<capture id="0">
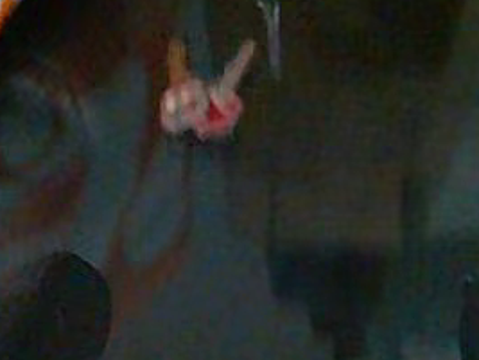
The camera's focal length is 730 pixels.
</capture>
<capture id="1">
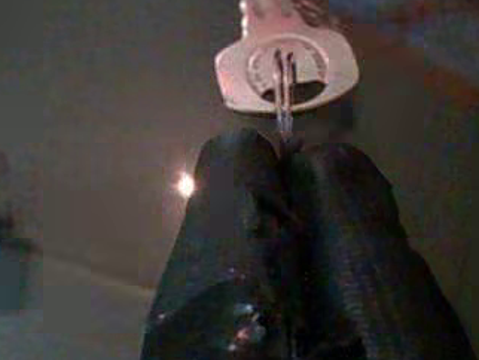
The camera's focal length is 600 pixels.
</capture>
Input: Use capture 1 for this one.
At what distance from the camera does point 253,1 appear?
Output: 0.124 metres.
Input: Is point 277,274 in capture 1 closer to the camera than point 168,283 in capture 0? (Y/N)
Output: Y.
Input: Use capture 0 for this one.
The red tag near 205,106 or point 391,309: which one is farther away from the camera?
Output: The red tag near 205,106.
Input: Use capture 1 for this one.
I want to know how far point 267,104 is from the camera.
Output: 0.120 metres.
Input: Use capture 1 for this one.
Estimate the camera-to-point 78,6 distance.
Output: 0.172 metres.
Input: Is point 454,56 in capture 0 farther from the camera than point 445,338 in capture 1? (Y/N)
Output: Y.
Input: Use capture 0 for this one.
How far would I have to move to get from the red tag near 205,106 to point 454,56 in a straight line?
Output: 0.102 metres.
